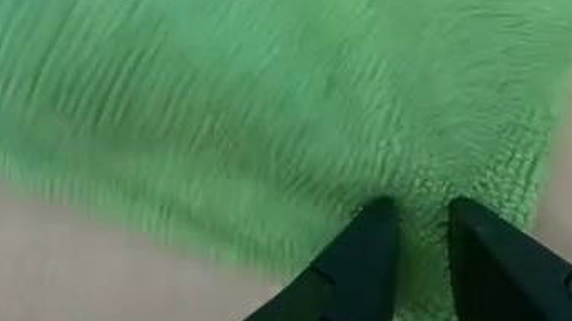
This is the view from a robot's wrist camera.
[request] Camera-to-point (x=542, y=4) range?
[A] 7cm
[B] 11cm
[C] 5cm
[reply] B
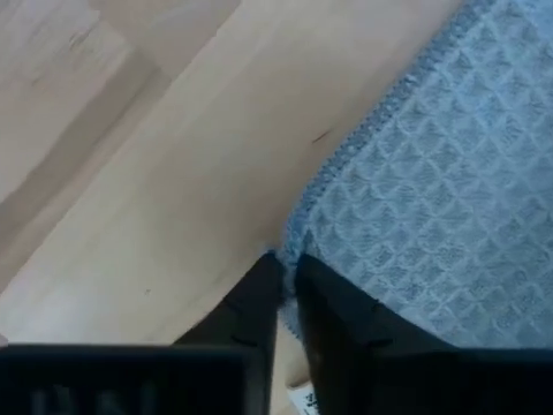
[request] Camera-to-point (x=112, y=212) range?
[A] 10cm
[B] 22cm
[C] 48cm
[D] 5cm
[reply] A
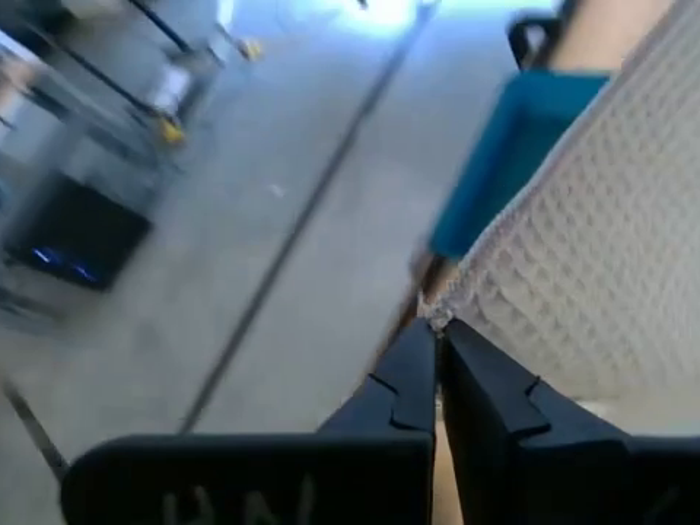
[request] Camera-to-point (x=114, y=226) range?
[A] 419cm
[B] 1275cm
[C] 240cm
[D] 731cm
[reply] C
